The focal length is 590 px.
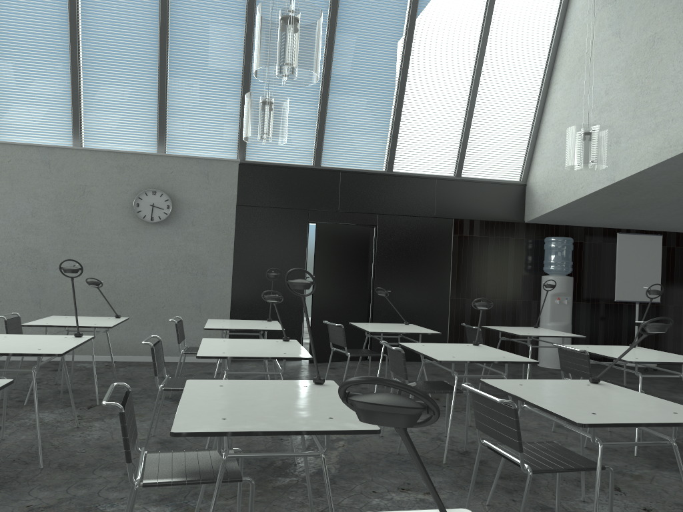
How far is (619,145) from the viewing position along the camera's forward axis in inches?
254

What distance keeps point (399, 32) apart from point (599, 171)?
9.78 ft

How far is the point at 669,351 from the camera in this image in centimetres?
881

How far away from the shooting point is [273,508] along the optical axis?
2971 millimetres

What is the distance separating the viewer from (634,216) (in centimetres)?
794

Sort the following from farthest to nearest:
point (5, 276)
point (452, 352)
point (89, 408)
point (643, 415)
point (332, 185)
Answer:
point (332, 185) → point (5, 276) → point (89, 408) → point (452, 352) → point (643, 415)

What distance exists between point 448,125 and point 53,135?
502 cm

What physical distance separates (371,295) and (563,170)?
2937 millimetres

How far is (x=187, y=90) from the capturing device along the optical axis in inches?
286

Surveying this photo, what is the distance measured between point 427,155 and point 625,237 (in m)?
3.01

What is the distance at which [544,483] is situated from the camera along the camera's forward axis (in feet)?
11.4

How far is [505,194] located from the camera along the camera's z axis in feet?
27.3

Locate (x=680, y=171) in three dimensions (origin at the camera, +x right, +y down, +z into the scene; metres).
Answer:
(3.49, -0.87, 6.09)

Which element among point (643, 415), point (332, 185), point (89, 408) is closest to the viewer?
point (643, 415)

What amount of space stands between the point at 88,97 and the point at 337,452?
17.8ft

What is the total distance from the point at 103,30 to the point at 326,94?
273 cm

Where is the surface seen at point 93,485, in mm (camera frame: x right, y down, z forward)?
(-1330, 1227, 3167)

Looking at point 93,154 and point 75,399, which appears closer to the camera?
point 75,399

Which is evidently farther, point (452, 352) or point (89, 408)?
point (89, 408)

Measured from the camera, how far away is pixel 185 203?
7.26m

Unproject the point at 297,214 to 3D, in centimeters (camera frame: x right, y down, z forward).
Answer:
(-57, -55, 775)

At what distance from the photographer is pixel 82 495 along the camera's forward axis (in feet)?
9.93

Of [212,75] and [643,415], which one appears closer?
[643,415]
